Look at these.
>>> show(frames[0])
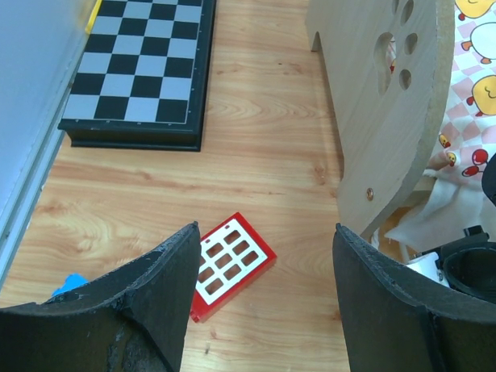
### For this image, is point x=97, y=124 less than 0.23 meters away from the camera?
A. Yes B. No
B. No

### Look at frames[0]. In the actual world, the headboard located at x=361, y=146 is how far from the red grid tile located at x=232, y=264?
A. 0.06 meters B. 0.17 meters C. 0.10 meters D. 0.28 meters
B. 0.17 meters

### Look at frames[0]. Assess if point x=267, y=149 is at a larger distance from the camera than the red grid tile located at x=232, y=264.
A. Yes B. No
A. Yes

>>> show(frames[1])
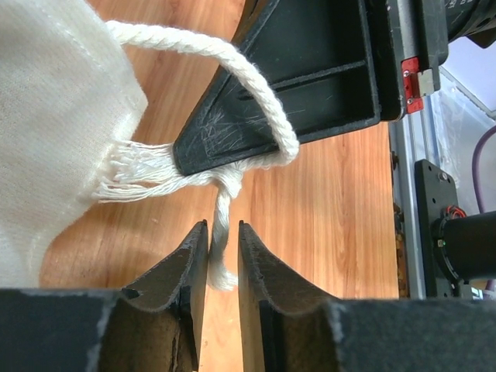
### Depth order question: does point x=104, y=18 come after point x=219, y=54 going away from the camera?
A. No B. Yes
B. Yes

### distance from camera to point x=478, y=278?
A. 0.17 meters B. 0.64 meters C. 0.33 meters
C. 0.33 meters

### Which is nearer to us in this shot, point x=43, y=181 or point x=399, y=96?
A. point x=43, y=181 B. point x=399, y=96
A. point x=43, y=181

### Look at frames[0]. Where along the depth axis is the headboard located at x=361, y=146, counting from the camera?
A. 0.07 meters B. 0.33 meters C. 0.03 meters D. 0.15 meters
B. 0.33 meters

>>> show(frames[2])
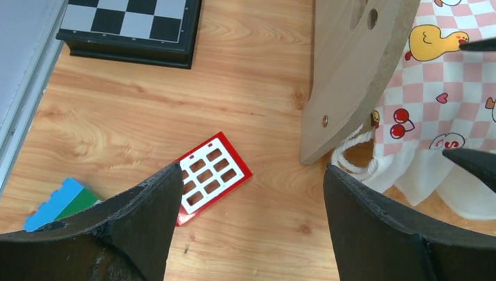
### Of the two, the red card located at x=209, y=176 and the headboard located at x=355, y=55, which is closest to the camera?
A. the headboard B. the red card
A. the headboard

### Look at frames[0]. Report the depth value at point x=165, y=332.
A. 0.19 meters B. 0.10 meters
B. 0.10 meters

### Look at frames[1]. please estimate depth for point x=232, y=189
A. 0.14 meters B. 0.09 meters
A. 0.14 meters

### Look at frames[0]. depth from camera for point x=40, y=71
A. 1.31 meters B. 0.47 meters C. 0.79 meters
B. 0.47 meters

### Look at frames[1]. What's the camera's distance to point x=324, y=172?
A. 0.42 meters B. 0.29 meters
B. 0.29 meters

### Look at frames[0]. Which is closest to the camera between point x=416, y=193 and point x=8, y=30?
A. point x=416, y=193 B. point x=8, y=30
A. point x=416, y=193

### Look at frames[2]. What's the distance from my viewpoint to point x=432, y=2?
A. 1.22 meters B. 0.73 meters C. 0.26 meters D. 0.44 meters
C. 0.26 meters

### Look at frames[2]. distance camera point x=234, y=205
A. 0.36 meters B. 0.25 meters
A. 0.36 meters

